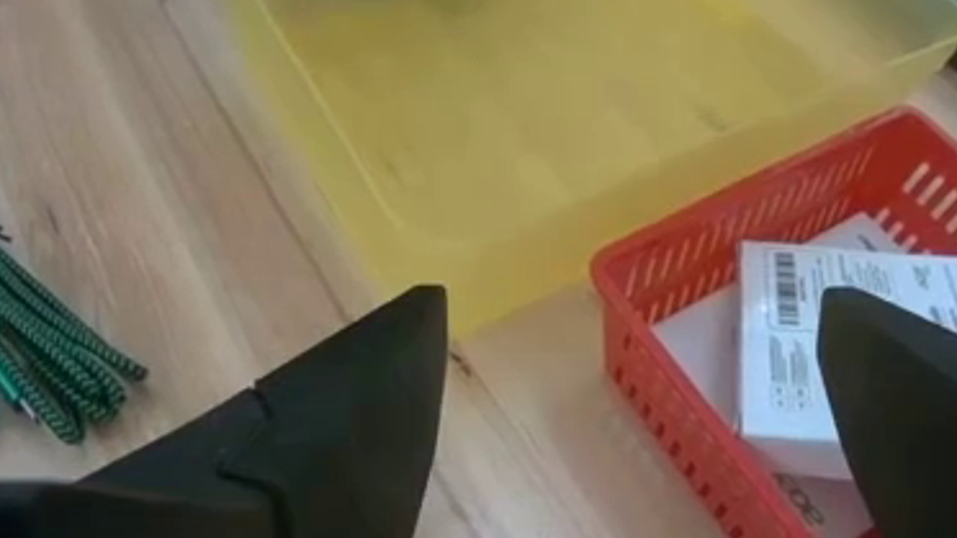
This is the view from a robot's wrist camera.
Q1. Lateral offset direction of the red basket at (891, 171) relative to the TCP: left or right?
A1. right

Q2. How far do I need to slide sideways to line up with the yellow plastic tray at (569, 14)?
A2. 0.5cm to the left

Q3. How much farther forward along the tool axis is the yellow plastic tray than the fingertips?
A3. approximately 30.2cm

Q4. How far into the scene is the red basket, counting from the camera?
A4. approximately 31.1cm

